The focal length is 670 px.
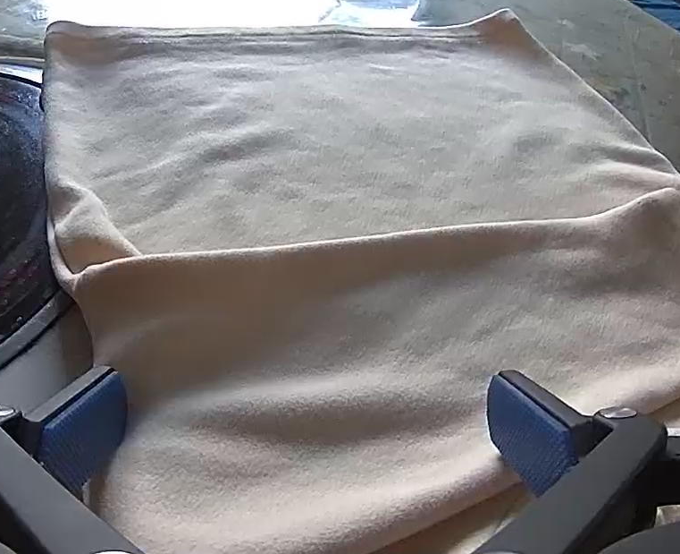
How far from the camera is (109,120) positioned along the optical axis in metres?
0.264

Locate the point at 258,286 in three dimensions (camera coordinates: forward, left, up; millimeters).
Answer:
(189, 23, -3)

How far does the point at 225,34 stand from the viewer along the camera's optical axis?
331 millimetres

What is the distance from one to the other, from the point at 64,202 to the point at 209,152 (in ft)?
0.206

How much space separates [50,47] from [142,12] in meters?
0.092

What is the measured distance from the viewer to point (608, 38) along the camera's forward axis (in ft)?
1.485

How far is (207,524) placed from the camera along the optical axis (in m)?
0.132

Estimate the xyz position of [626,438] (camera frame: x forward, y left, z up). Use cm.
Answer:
(9.6, -4.5, -2.6)

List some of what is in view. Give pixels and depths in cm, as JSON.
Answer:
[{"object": "cream garment", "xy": [349, 197], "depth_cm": 24.1}]

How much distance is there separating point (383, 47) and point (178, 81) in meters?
0.120

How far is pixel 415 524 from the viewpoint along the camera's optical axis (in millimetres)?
144

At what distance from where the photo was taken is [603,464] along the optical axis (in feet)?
0.291

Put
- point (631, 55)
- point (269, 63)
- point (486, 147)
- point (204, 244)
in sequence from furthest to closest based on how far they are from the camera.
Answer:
1. point (631, 55)
2. point (269, 63)
3. point (486, 147)
4. point (204, 244)

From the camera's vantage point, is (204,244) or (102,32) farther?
(102,32)

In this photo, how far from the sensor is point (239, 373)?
0.169 meters

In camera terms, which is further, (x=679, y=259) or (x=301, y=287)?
(x=679, y=259)

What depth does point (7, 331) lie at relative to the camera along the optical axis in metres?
0.184

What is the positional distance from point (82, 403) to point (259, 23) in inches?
11.69
